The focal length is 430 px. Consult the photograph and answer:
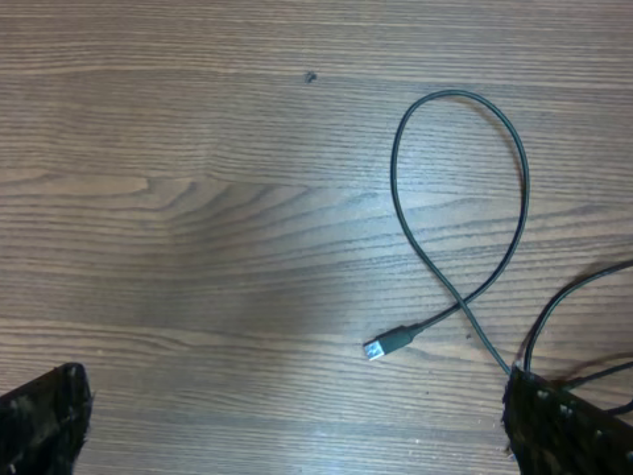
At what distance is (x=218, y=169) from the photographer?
13.71 inches

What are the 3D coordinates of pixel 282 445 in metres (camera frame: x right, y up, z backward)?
(-0.028, -0.173, -0.355)

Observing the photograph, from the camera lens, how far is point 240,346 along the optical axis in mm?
352

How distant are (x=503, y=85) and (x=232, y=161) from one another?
0.750 feet

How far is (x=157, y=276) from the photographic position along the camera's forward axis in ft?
1.145

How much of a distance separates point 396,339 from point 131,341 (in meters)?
0.218

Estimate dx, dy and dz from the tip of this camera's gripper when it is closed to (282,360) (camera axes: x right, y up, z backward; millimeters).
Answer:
(-24, -68, -258)

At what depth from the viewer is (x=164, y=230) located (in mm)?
348

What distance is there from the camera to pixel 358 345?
354mm

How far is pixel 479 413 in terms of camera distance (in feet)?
1.172

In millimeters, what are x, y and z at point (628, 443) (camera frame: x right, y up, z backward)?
(46, -31, -64)

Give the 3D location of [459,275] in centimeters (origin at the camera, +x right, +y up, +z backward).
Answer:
(11.7, -3.1, -35.4)

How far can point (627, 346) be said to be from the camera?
35.8 cm

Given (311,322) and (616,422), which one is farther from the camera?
(311,322)

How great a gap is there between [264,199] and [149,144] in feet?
0.344

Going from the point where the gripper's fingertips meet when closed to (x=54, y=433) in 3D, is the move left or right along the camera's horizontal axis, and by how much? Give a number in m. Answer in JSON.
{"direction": "left", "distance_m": 0.047}

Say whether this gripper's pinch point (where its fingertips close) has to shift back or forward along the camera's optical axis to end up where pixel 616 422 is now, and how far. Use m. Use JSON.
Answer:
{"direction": "back", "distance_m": 0.025}

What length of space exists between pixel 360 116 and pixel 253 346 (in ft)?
0.680

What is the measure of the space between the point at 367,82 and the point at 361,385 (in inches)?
9.78

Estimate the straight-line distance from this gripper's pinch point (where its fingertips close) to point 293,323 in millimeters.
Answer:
260

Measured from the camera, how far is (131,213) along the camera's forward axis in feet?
1.141

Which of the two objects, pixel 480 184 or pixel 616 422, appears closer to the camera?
pixel 616 422

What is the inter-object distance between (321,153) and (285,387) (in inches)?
7.65

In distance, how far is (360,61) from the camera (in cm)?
34.9

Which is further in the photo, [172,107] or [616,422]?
[172,107]
